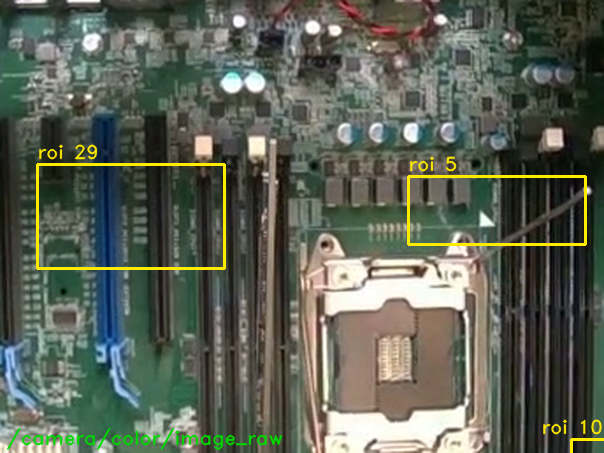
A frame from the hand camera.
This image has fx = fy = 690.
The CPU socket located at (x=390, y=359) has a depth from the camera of 29.4 cm.
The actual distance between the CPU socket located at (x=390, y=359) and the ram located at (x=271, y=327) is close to 5.2 cm.
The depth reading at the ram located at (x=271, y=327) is 28.4 cm.
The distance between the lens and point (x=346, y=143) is 28.1 cm.
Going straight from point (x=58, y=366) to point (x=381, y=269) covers 13.9 cm.
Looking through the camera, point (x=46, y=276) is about 27.2 cm away.
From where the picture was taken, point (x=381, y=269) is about 29.1 cm away.
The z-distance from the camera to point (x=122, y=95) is 27.5 cm.
